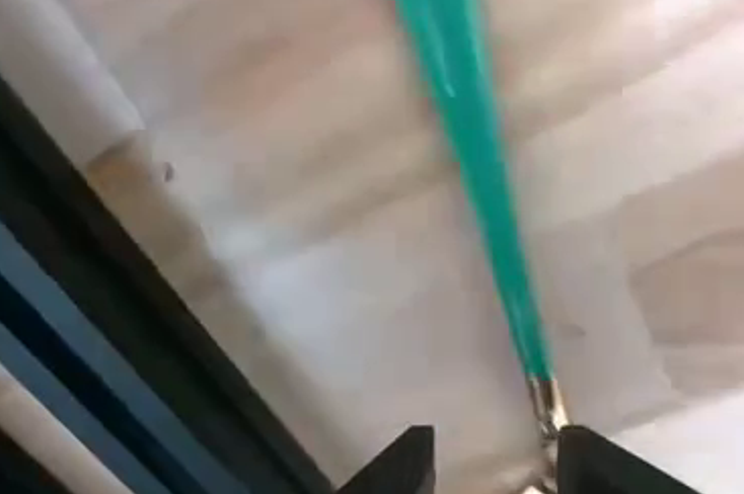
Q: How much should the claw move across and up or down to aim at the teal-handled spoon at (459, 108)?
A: 0.3in left, 2.1in up.
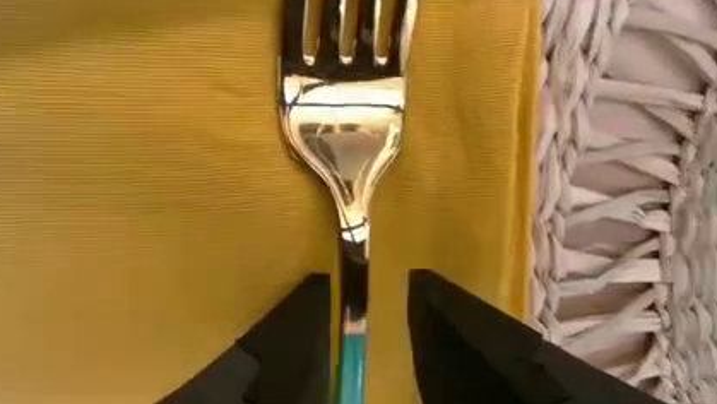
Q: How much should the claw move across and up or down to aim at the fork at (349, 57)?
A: 0.2in left, 1.8in up.
